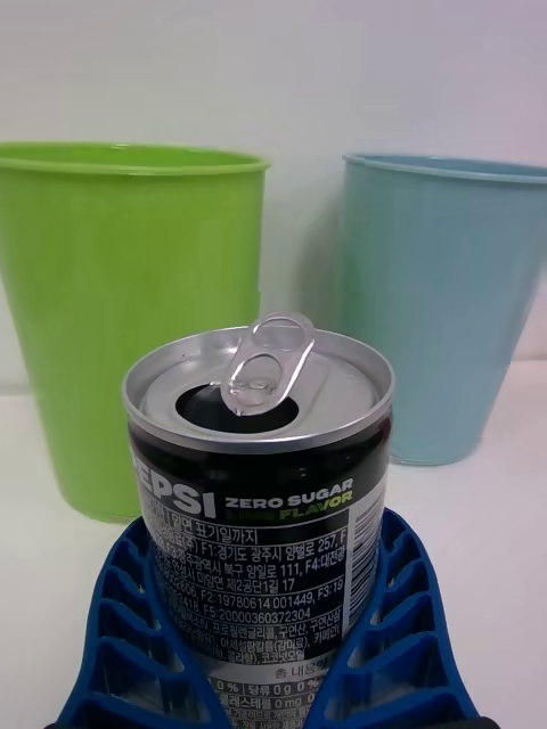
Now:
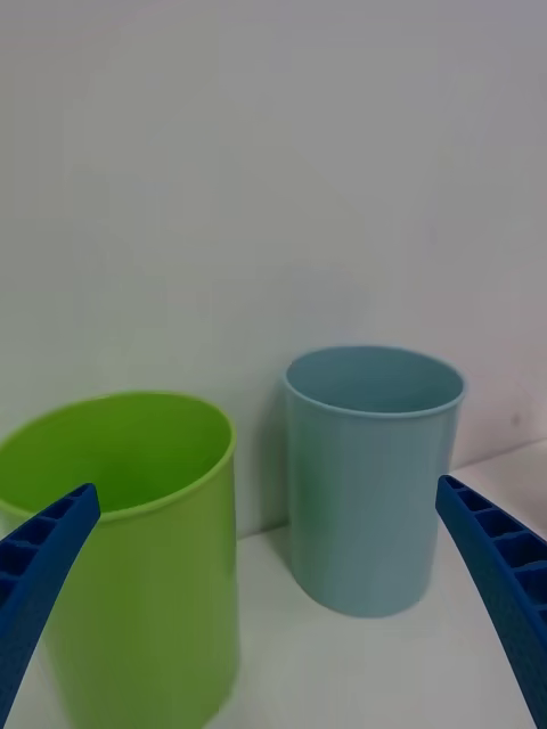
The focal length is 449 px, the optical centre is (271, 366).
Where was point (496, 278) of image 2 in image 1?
out of view
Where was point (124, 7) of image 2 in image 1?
out of view
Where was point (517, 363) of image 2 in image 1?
out of view
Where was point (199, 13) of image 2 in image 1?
out of view
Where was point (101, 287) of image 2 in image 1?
[143, 1]
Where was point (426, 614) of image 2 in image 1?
[470, 472]
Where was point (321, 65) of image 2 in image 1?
out of view
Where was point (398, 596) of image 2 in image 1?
[440, 442]
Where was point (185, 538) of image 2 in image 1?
[186, 243]
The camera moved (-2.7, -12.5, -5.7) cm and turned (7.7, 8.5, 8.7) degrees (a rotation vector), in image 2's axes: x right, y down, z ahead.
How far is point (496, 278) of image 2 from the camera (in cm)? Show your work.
Match in image 1: out of view, so can't triangulate
Depth by eye ≈ 54.0 cm
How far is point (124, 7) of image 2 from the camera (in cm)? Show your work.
Match in image 1: out of view, so can't triangulate
Depth by eye ≈ 31.8 cm
